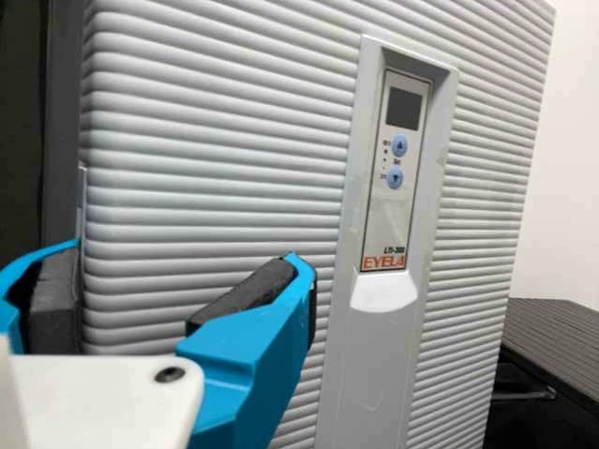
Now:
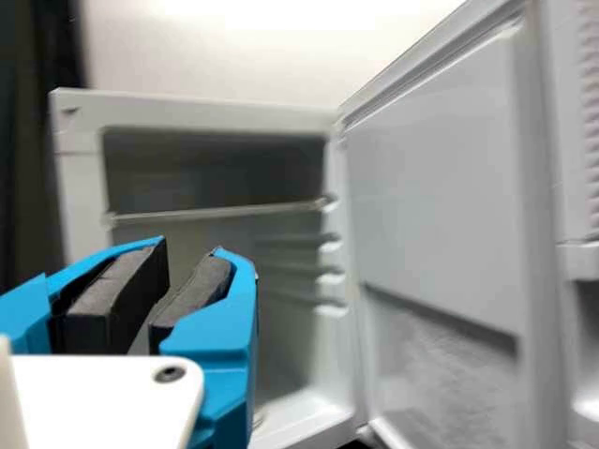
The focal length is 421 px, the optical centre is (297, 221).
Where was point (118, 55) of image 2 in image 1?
out of view
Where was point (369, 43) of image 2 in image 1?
out of view
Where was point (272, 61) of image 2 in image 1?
out of view
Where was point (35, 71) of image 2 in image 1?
out of view
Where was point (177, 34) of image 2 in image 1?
out of view
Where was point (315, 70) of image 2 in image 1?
out of view
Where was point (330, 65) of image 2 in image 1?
out of view
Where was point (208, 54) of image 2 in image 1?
out of view
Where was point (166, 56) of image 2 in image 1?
out of view
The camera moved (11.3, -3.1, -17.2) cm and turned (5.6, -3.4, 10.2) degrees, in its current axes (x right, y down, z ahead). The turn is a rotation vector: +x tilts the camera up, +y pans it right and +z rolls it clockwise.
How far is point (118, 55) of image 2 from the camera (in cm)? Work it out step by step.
Match in image 1: out of view, so can't triangulate
Depth by eye ≈ 53.0 cm
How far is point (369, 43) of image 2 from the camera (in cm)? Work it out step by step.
Match in image 1: out of view, so can't triangulate
Depth by eye ≈ 56.6 cm
